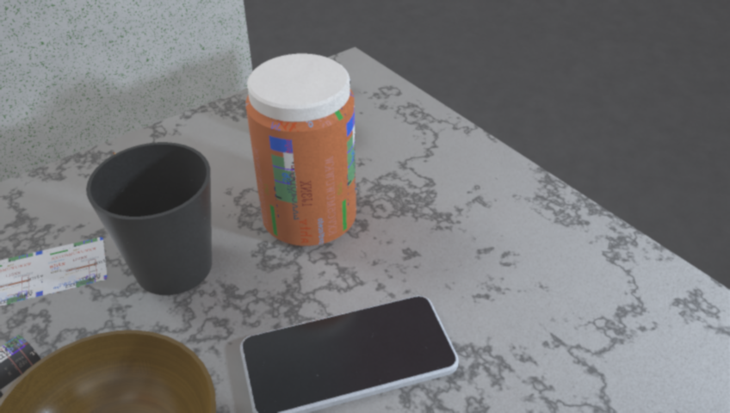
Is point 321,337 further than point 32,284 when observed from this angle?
No

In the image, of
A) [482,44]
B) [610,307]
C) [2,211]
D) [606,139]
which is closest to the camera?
[610,307]

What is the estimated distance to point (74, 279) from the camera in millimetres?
566

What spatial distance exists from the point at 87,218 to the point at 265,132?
21.8cm

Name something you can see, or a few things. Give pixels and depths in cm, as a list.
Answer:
- jar (303, 147): 51.6 cm
- card (52, 271): 57.2 cm

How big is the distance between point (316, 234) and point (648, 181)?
5.890ft

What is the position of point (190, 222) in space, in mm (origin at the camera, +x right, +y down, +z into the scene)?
(-130, 12, 505)

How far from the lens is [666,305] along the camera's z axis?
54.3 cm

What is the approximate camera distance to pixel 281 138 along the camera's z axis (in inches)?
20.14

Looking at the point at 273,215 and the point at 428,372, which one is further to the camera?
the point at 273,215

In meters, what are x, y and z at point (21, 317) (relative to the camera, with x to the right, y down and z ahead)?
(-0.271, 0.088, 0.537)

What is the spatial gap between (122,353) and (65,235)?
183 mm

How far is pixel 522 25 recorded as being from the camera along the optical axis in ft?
9.454

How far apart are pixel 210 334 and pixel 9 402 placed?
0.144m

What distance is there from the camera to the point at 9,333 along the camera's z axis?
1.724ft

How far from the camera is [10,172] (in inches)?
39.33

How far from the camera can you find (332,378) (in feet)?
1.590

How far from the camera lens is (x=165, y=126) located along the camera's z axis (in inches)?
28.75
